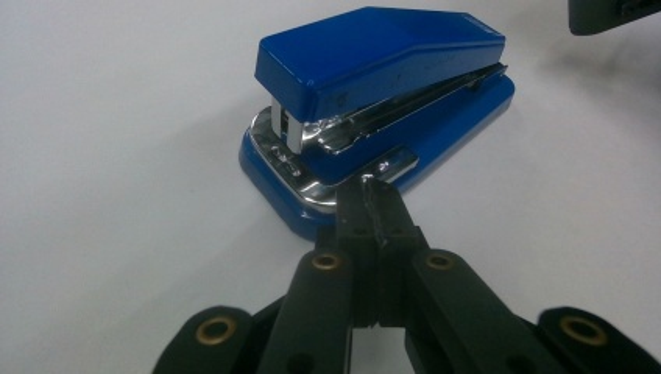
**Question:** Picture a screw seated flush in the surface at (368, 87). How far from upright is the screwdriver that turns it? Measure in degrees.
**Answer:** 86°

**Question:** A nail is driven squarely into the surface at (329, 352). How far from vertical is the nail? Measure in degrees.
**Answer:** 33°

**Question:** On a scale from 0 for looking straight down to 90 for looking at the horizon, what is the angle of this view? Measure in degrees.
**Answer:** 35°

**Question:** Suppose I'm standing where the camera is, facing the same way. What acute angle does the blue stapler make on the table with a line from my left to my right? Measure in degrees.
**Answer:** 31°

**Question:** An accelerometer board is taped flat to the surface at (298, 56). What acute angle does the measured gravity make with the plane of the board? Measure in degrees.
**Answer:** 86°

